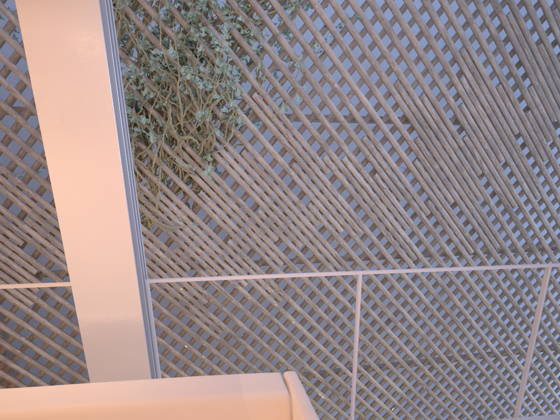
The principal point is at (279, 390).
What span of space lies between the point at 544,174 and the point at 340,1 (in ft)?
6.54

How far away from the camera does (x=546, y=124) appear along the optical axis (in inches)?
111

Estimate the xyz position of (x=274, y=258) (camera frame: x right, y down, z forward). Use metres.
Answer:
(-0.03, -0.79, 2.69)

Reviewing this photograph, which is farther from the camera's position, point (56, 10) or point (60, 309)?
point (60, 309)

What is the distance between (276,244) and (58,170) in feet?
6.16

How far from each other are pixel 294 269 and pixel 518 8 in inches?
73.9

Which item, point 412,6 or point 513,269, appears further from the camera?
point 513,269

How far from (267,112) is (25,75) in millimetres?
1150

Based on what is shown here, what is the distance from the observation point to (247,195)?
2.57m

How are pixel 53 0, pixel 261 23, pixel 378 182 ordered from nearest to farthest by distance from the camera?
pixel 53 0 → pixel 261 23 → pixel 378 182

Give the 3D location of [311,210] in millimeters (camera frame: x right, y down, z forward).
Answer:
(188, -1060, 2639)

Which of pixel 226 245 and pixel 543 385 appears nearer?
pixel 226 245

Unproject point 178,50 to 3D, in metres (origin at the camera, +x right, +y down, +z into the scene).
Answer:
(-0.51, -1.70, 2.24)

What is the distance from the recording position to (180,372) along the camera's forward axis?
281 centimetres

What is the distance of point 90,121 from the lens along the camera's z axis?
92 centimetres

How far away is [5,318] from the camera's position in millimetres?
2497

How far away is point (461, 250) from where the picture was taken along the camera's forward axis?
298cm

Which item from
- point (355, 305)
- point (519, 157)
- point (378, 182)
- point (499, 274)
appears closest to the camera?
point (378, 182)

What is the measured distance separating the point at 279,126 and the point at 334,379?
5.23 ft

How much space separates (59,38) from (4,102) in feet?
5.43

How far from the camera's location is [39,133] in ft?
7.14

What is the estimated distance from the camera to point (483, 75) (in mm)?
2596

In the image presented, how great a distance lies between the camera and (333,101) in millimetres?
3586
